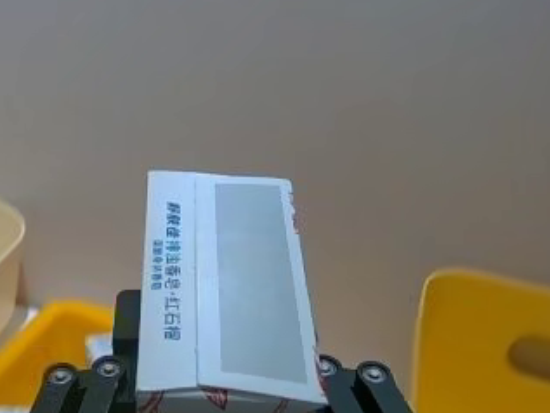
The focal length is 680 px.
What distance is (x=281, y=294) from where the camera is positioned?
0.15 meters

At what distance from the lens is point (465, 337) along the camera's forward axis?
0.44m

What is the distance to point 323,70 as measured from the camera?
0.40 m

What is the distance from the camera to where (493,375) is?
1.454ft

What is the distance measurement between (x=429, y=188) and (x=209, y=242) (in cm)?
27.7

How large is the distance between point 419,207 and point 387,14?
0.11 meters

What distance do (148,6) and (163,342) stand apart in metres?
0.30

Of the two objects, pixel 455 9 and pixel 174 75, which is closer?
pixel 455 9

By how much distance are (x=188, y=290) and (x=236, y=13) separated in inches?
10.86

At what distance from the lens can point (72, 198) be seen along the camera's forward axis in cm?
46.4

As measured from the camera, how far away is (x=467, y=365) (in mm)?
444

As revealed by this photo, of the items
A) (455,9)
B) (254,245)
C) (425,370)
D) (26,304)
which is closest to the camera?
(254,245)

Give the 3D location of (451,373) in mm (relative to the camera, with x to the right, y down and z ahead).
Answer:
(108, 104, 448)

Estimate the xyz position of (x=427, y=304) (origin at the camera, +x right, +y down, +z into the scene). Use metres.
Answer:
(0.089, 0.058, 0.428)

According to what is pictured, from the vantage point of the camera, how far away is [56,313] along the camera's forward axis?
0.39 m

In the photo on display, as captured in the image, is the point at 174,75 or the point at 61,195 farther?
the point at 61,195

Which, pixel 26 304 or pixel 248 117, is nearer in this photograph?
pixel 248 117

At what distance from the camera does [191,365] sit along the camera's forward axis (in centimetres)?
14.0

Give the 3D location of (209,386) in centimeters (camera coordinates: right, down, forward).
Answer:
(-1.3, 3.6, 13.8)

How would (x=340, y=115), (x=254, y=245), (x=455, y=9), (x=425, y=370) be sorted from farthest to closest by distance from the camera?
(x=425, y=370), (x=340, y=115), (x=455, y=9), (x=254, y=245)

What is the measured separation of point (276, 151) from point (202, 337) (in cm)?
28.5

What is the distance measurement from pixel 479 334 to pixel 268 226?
1.010 ft

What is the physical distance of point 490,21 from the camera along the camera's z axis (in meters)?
0.37
